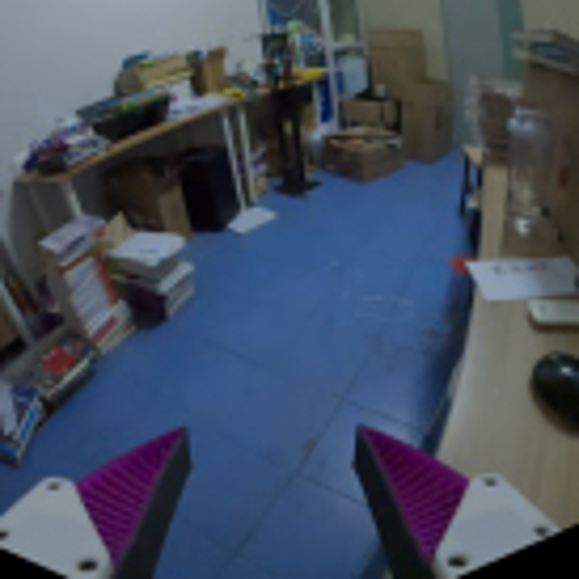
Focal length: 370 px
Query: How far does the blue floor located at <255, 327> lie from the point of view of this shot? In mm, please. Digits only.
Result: 1524
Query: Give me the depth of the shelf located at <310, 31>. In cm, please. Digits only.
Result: 283.1
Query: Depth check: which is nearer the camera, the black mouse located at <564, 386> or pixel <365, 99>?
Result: black mouse located at <564, 386>
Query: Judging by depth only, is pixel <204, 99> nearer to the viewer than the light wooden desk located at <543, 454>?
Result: no
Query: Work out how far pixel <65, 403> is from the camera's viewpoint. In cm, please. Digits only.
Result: 123.7
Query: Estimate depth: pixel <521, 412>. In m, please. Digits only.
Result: 0.304
